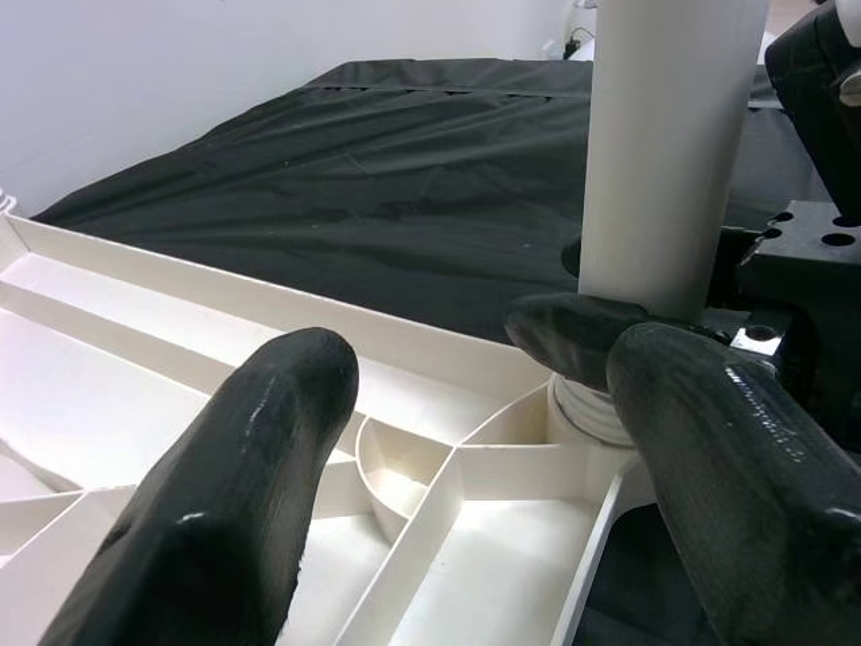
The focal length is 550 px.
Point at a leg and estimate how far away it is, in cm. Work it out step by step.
Location: (666, 150)
Edges: (588, 148), (735, 160)
Size in the image = √((735 - 588)² + (160 - 148)²) = 147 px
Physical size ≈ 3.4 cm
Depth = focal length × physical size / size in the image = 550 × 3.4 / 147 = 12.7 cm
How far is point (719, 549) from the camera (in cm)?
6.6
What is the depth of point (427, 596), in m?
0.14
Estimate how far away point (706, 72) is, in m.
0.11
